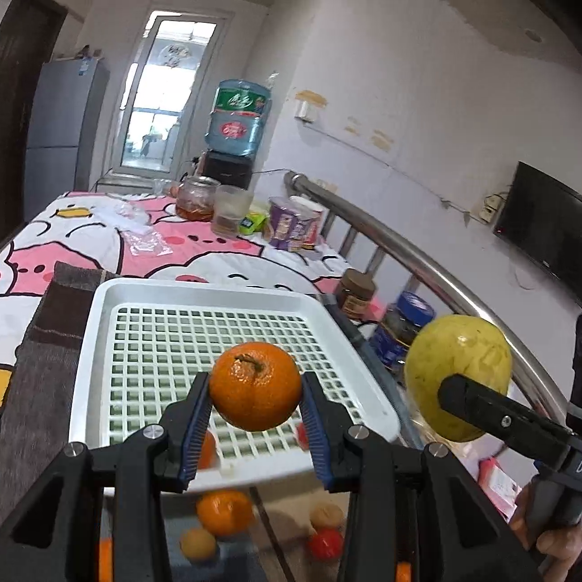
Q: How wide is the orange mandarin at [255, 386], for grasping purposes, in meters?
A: About 0.037 m.
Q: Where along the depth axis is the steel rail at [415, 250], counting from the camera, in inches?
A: About 21.6 in.
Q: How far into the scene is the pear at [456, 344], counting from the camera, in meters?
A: About 0.111 m.
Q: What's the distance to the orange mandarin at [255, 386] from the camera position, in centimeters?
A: About 9.8 cm.
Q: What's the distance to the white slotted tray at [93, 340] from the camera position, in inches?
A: About 9.0 in.
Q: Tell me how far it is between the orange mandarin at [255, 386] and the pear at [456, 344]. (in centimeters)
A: About 10.3 cm.
